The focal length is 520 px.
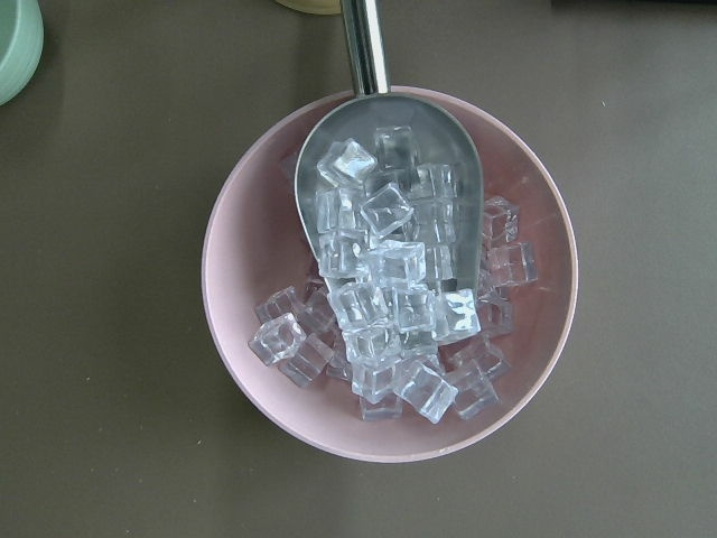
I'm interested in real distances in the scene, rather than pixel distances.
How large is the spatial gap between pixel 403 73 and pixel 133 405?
31.4 cm

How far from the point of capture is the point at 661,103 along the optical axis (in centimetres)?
35.4

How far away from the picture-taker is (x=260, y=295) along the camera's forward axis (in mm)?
332

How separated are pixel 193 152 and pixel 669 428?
0.388 meters

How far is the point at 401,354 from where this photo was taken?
0.948ft

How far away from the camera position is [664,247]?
0.353 meters

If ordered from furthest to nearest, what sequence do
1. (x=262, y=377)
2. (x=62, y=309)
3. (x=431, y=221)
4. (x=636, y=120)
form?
(x=62, y=309)
(x=636, y=120)
(x=262, y=377)
(x=431, y=221)

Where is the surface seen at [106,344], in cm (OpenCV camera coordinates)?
(-19.0, 5.8, 38.9)

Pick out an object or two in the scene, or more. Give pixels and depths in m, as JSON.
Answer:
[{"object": "ice bowl", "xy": [230, 337], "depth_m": 0.292}]

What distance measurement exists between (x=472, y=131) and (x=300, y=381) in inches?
6.96

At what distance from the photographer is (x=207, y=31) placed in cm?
38.4

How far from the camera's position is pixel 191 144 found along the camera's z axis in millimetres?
385

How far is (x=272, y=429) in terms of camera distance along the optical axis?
37.7cm

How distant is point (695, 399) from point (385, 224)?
0.253 m

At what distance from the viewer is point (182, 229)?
0.384 metres

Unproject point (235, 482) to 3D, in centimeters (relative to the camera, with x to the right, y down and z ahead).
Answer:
(-9.1, 15.7, 37.9)

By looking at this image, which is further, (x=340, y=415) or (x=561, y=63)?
(x=561, y=63)
